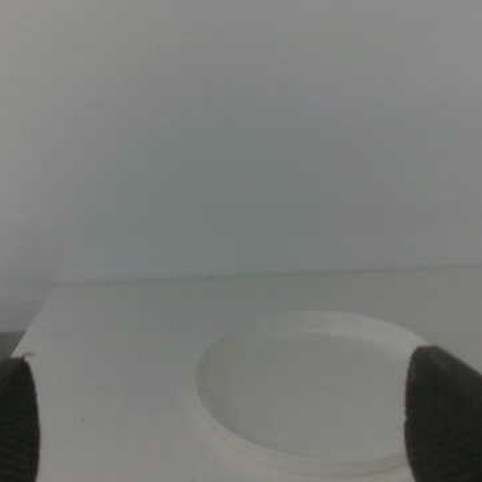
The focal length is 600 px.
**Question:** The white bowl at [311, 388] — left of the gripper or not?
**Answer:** no

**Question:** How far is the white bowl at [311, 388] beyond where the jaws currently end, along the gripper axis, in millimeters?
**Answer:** 280

